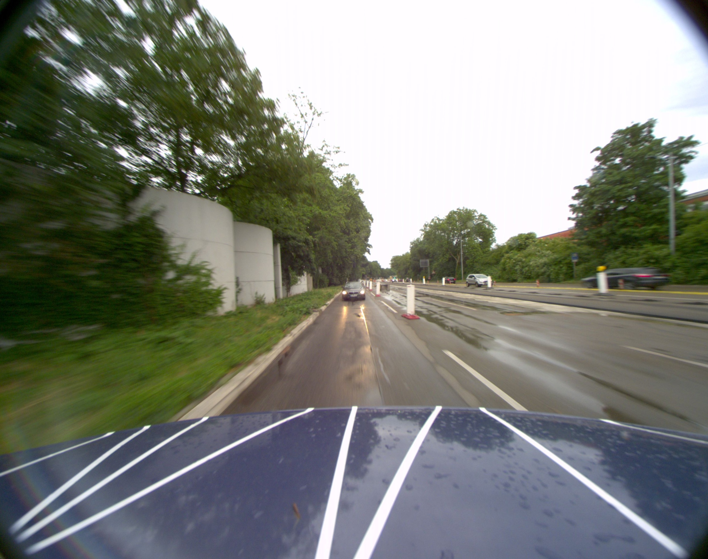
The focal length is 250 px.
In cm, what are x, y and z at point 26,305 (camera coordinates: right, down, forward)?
(-781, 55, 590)

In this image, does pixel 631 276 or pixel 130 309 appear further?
pixel 631 276

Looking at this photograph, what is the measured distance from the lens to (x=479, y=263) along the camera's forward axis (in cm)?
5273

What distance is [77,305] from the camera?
21.8ft

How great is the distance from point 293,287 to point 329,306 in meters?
12.3

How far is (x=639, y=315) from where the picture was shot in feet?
26.6

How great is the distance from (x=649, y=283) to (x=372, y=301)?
1661 centimetres

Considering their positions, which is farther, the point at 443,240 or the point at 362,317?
the point at 443,240

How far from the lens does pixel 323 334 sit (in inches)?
300

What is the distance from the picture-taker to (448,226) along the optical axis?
185 ft

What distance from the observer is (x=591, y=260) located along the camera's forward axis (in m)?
25.4

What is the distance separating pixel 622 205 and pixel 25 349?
35.8 metres

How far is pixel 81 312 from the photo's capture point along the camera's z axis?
6.68 meters

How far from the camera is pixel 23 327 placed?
19.2 ft

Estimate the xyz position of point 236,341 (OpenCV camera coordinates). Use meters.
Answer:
(-3.00, 1.50, 6.28)

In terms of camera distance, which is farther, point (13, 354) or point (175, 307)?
point (175, 307)

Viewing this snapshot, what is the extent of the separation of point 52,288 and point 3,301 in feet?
5.23

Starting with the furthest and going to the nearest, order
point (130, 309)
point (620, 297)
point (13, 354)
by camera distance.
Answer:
point (620, 297) → point (130, 309) → point (13, 354)

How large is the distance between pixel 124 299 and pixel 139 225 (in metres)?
2.20

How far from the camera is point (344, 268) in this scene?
53988 millimetres

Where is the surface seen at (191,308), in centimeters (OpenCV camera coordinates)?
(-543, 86, 826)

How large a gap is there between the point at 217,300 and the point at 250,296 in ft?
11.5

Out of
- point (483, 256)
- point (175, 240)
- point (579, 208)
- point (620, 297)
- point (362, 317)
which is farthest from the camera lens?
point (483, 256)
